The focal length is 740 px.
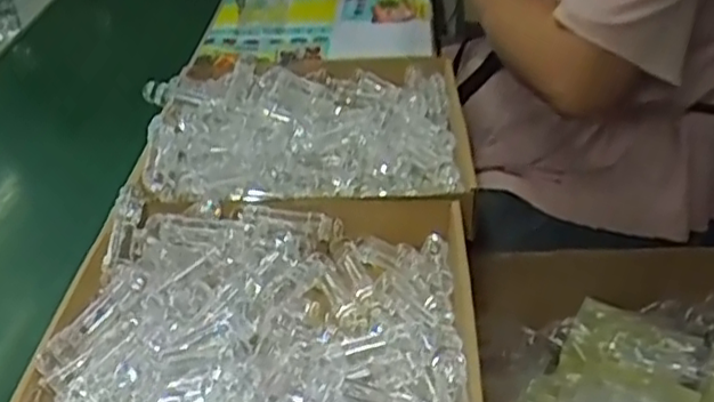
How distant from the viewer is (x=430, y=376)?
0.496m

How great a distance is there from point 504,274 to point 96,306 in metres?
0.449

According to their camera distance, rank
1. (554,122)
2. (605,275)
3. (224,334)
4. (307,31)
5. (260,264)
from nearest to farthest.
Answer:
(224,334) → (260,264) → (605,275) → (554,122) → (307,31)

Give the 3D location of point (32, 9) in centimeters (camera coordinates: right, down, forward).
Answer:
(-53.0, -31.2, 120.7)

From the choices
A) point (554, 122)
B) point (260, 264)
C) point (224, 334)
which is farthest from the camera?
point (554, 122)

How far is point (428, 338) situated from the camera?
1.721 ft

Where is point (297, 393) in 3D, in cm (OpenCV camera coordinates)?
(-3.7, 11.8, 45.4)

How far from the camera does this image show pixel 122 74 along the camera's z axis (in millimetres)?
1135

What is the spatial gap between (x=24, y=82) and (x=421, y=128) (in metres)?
0.732

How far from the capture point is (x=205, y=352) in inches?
20.18

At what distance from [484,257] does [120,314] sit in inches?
16.13

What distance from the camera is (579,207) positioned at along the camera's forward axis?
98.4 cm

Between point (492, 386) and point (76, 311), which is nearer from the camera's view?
point (76, 311)

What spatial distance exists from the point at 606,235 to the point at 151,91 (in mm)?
543

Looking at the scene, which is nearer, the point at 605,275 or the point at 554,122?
the point at 605,275

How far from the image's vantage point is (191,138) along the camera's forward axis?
0.752 meters

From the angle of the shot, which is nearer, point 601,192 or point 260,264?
point 260,264

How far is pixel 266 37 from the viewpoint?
1124 millimetres

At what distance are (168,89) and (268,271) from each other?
307 mm

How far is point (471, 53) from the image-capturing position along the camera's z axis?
1.142 meters

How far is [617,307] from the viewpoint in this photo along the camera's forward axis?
0.807m

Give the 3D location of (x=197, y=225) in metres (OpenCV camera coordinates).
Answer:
(-0.137, 0.021, 0.635)

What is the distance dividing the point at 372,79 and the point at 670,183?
403mm
